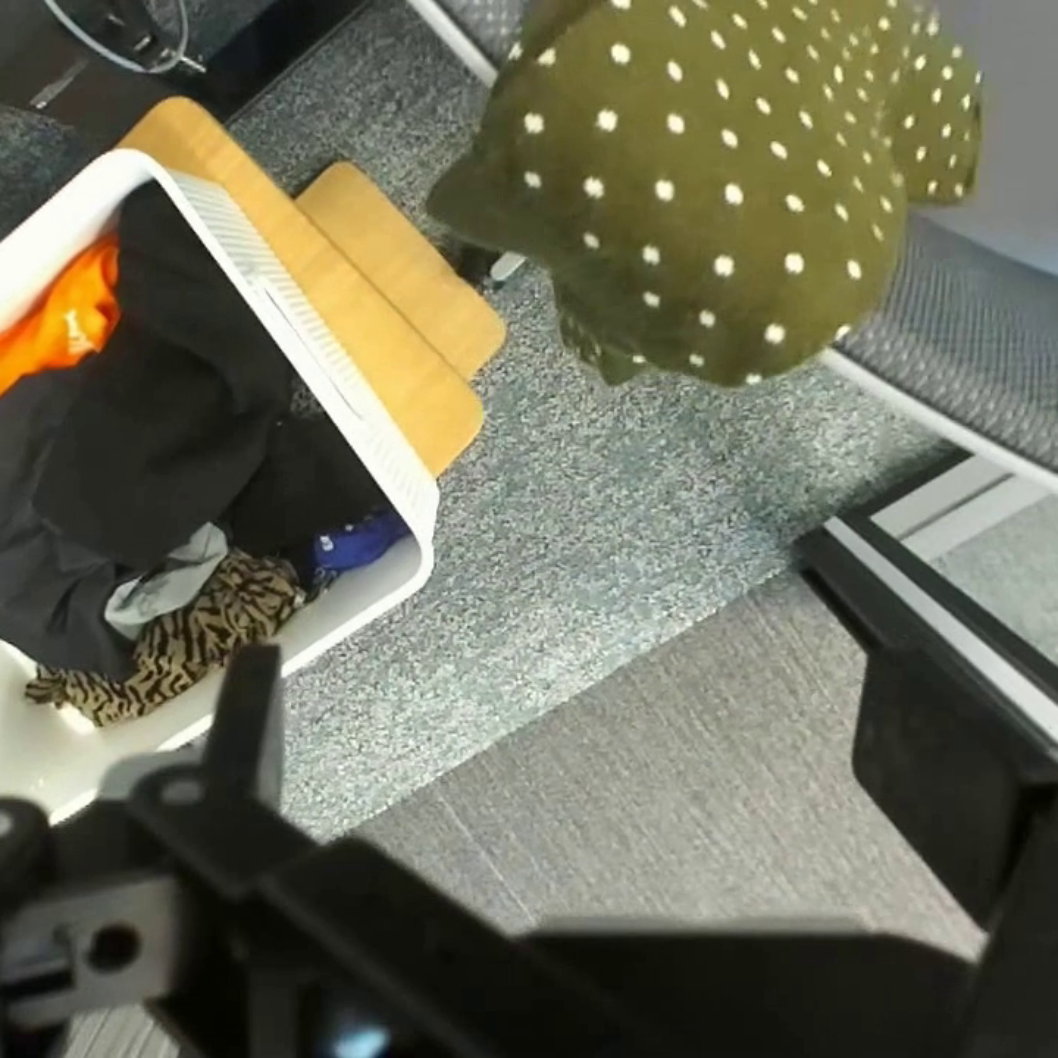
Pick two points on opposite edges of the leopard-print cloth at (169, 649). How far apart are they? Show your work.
Actual size ≈ 5.6 cm
Endpoints: (152, 620), (192, 686)
Size in pixels = √((192 − 152)² + (686 − 620)²) = 77 px
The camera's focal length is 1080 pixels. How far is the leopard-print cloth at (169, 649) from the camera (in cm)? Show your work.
Depth = focal length × actual size ÷ size in pixels = 1080 × 5.6 ÷ 77 = 78.5 cm
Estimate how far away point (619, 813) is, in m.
1.57
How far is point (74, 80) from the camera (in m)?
0.89
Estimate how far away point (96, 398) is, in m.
0.68
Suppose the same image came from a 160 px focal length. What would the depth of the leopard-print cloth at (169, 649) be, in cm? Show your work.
Depth = focal length × actual size ÷ size in pixels = 160 × 5.6 ÷ 77 = 11.6 cm
